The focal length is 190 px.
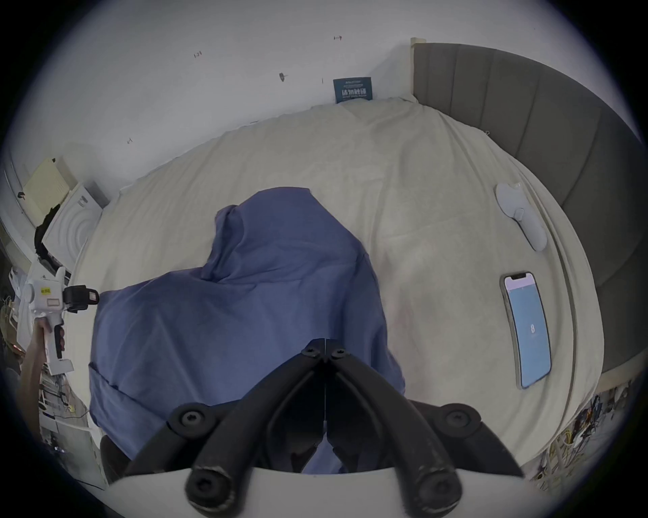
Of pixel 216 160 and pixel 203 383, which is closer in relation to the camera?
pixel 203 383

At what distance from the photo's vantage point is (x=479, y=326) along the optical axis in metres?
0.15

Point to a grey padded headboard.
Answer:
(525,121)

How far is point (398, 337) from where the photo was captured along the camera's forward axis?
0.17m

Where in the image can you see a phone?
[528,329]

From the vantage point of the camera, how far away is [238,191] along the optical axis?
0.33 m

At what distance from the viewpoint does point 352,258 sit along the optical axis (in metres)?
0.21

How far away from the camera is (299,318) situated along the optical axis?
0.19 metres

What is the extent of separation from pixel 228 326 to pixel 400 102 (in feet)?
2.97

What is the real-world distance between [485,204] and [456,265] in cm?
13.9

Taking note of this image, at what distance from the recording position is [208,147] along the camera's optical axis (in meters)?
0.58

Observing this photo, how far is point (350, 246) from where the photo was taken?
217mm

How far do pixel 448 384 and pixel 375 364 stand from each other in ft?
0.26

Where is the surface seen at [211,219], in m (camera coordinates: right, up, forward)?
(-0.202, 0.072, 0.302)

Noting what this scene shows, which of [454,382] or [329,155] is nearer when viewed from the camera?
[454,382]

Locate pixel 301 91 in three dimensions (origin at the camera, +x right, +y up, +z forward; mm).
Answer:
(-103, 758, 647)

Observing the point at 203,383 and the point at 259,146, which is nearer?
the point at 203,383

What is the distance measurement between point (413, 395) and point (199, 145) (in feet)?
3.52

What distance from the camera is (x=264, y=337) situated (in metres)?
0.18
